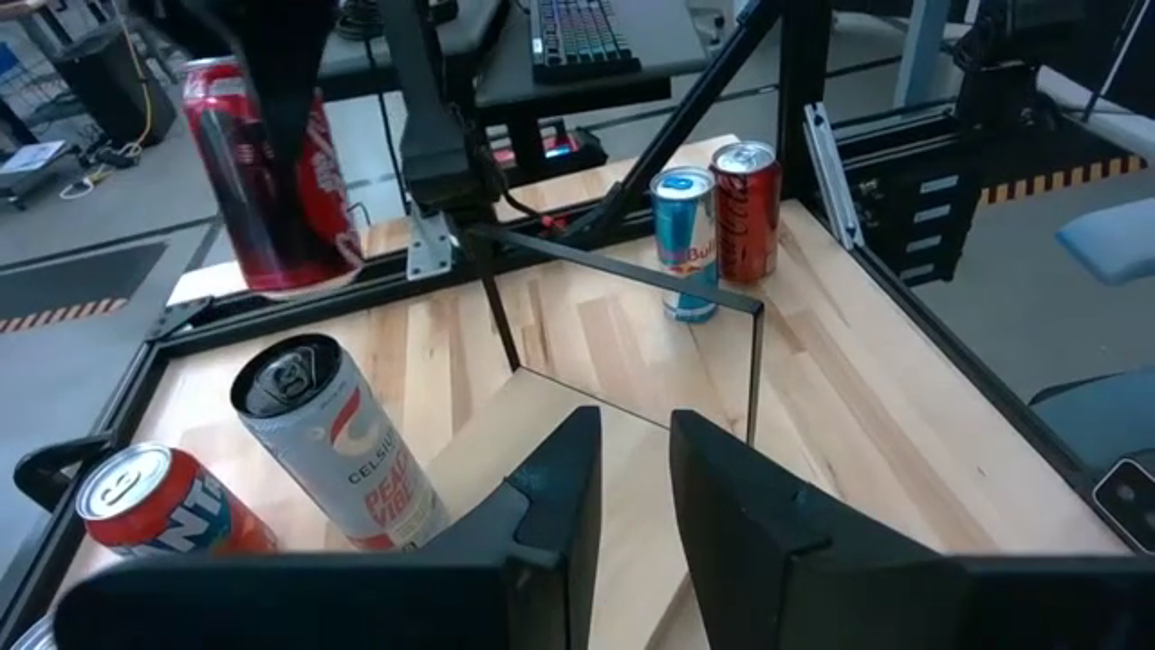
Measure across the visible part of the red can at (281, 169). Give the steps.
True size ≈ 6.2 cm
Edges: (213, 188), (335, 154)
Size in pixels = sqrt((335 - 213)^2 + (188 - 154)^2) = 127 px
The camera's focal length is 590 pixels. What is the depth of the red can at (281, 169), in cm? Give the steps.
Depth = focal length * true size / size in pixels = 590 * 6.2 / 127 = 28.8 cm
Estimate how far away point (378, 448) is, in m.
0.30
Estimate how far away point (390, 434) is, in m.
0.32
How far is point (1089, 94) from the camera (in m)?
2.24
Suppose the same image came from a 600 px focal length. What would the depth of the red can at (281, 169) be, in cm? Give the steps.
Depth = focal length * true size / size in pixels = 600 * 6.2 / 127 = 29.3 cm
